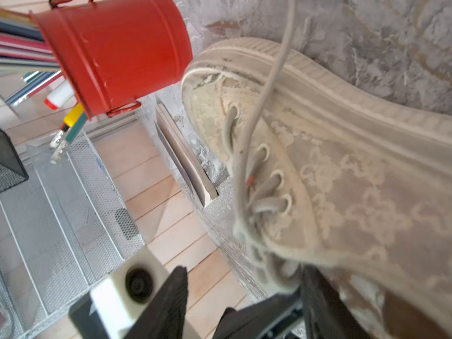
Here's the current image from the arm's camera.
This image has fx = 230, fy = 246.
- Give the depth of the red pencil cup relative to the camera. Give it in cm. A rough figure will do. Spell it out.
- Twenty-one centimetres
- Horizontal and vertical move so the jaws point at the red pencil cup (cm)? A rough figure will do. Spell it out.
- Left twelve centimetres, up seven centimetres
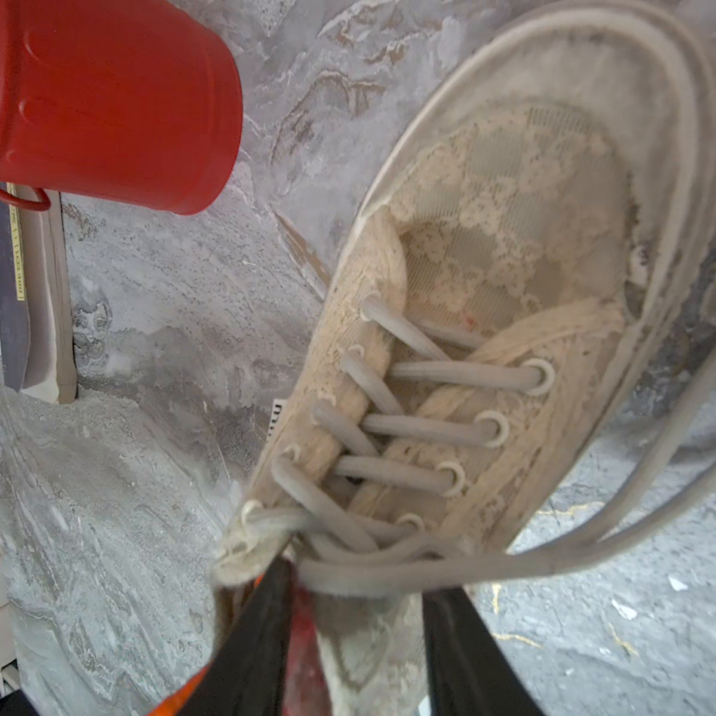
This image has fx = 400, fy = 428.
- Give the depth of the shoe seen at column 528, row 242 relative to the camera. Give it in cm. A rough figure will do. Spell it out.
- Twelve centimetres
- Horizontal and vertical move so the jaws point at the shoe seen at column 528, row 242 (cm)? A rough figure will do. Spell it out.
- Right five centimetres, up six centimetres
